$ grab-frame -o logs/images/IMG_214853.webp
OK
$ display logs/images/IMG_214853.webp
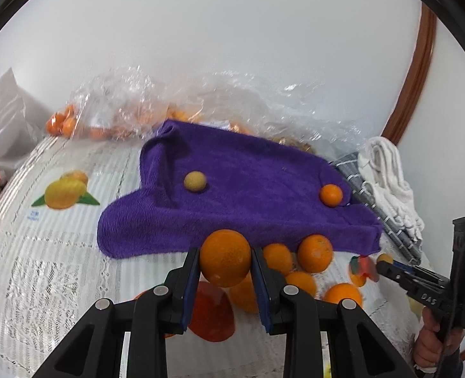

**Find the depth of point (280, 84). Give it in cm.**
36.8 cm

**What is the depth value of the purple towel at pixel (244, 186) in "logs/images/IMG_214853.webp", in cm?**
26.7 cm

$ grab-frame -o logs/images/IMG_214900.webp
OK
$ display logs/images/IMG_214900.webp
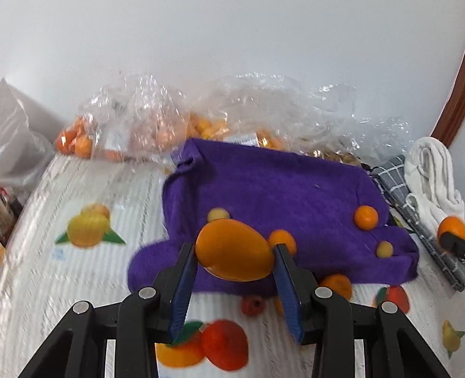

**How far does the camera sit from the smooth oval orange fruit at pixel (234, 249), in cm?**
10.7 cm

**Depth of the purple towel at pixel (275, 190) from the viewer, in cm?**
33.6 cm

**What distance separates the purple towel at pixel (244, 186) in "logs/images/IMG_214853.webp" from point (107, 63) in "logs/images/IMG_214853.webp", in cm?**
37.3 cm

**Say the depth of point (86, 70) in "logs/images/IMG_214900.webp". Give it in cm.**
32.9 cm

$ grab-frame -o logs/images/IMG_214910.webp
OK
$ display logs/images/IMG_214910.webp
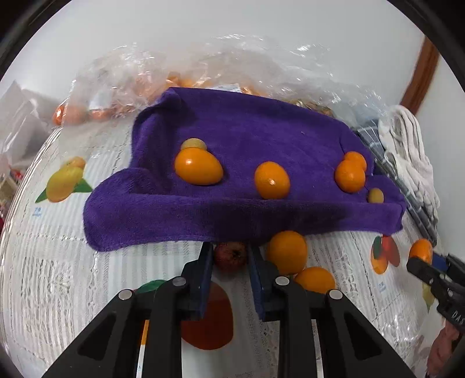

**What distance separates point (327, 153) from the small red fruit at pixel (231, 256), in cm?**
23.0 cm

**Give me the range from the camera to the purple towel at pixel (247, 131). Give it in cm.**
22.9 cm

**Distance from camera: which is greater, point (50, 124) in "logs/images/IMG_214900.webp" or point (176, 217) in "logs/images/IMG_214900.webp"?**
Point (50, 124) in "logs/images/IMG_214900.webp"

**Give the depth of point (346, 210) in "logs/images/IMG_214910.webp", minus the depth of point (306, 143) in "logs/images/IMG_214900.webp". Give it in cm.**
-24.7 cm

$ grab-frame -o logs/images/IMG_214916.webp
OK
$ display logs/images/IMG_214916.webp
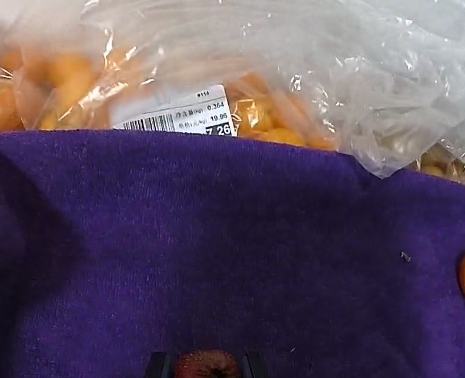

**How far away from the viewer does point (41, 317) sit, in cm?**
11.8 cm

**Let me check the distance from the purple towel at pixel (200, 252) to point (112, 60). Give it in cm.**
9.6 cm

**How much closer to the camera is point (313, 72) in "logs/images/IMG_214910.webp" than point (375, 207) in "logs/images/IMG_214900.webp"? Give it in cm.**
7.6 cm

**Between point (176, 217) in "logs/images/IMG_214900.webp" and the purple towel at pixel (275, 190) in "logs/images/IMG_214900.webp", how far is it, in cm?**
16.6 cm

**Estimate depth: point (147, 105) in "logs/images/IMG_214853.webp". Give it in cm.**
27.3 cm

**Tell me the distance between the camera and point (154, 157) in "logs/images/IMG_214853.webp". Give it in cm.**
20.3 cm

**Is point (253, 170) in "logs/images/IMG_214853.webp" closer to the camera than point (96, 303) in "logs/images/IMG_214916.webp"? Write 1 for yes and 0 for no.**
0

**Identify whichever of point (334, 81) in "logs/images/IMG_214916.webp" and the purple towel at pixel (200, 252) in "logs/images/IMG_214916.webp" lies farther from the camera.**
Point (334, 81) in "logs/images/IMG_214916.webp"

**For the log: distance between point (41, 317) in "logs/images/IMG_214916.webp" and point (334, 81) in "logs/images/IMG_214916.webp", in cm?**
18.4 cm

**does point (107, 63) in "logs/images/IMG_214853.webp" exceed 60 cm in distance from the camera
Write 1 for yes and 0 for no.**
0

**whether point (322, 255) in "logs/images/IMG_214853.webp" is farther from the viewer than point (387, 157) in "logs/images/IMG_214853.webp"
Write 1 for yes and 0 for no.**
0

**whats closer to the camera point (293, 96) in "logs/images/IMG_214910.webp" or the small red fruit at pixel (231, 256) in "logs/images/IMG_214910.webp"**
The small red fruit at pixel (231, 256) in "logs/images/IMG_214910.webp"

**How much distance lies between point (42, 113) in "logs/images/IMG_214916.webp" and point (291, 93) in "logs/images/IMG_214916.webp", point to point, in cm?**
12.2 cm

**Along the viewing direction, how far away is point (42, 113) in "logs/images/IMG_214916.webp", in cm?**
14.7 cm

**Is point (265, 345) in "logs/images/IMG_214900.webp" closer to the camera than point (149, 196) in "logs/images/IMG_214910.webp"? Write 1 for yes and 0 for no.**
0

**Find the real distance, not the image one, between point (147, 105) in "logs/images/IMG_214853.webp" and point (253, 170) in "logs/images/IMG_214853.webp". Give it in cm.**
20.1 cm

